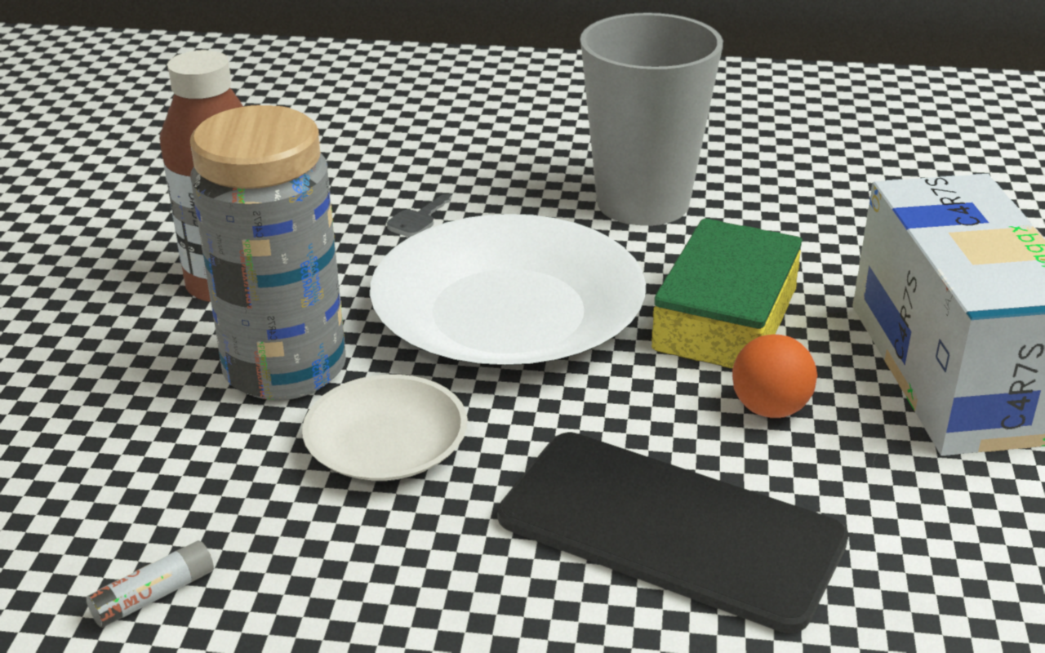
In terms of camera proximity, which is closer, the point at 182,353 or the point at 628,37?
the point at 182,353

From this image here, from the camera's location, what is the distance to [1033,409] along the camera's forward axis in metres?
0.61

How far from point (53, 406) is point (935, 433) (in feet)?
1.39

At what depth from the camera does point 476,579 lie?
22.13 inches

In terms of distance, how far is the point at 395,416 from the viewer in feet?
2.12

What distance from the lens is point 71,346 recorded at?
0.70 meters

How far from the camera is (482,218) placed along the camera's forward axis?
0.77 metres

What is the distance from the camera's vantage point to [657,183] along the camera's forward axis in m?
0.78

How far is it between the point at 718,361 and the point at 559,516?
0.14m

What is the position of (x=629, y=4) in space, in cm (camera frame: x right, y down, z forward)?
(8.3, -25.2, 105.3)

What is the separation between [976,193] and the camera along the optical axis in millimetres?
671

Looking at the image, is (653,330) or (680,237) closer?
(653,330)

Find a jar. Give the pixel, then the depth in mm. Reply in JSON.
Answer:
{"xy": [269, 250], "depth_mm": 608}

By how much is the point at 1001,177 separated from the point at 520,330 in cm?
34.7

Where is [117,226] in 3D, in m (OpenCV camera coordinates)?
(-0.241, -0.060, 0.803)

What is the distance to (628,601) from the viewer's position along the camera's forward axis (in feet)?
1.81

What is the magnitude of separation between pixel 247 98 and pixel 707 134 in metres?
0.32

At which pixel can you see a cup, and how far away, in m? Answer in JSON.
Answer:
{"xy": [647, 111], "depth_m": 0.748}

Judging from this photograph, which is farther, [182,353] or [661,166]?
[661,166]
